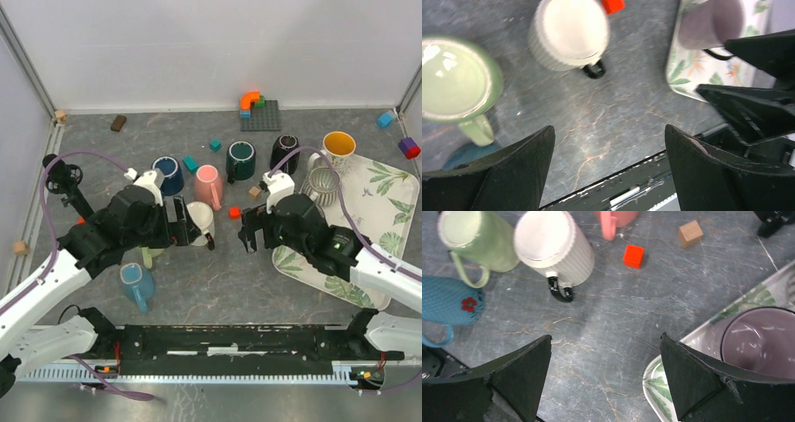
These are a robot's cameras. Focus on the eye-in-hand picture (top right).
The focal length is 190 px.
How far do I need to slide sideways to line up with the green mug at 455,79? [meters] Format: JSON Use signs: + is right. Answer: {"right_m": -0.140}
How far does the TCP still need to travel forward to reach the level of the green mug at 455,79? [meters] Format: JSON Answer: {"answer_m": 0.048}
